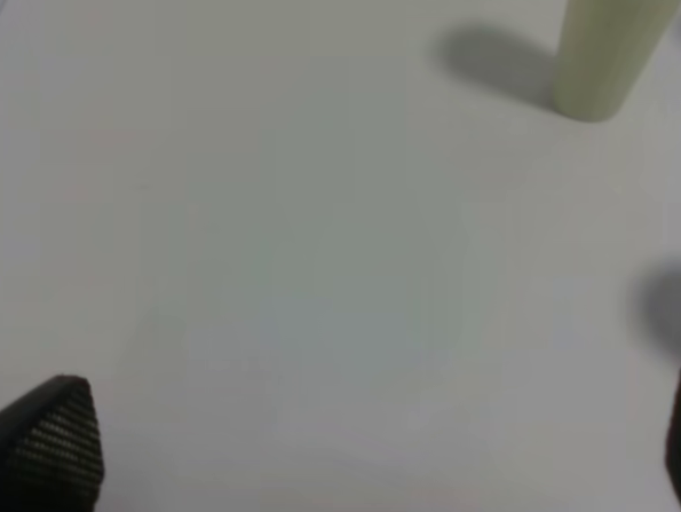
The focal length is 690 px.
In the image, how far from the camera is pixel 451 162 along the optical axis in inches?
17.46

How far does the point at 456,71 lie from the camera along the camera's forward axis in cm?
49.9

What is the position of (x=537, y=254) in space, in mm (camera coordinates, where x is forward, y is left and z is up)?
(397, -111, 1)

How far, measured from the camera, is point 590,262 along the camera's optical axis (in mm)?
393

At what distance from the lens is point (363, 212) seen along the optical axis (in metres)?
0.417

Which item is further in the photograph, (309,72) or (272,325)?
(309,72)

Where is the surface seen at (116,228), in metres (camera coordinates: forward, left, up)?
(0.411, 0.132, 0.016)

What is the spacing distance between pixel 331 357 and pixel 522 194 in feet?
0.531

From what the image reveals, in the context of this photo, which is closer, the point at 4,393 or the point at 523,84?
the point at 4,393

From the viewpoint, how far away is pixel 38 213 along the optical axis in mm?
418

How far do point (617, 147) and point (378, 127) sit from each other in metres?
0.153

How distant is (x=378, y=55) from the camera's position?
512 millimetres

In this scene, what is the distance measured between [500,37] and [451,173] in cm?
14.7

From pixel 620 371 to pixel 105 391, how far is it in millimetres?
255

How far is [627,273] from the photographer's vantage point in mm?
389

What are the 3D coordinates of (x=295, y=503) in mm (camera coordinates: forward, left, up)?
(311, 20, -110)

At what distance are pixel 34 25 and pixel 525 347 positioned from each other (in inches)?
17.35

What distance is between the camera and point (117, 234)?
1.340ft

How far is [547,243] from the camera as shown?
402mm

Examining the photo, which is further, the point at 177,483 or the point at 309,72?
the point at 309,72

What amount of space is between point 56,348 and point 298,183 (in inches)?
6.63
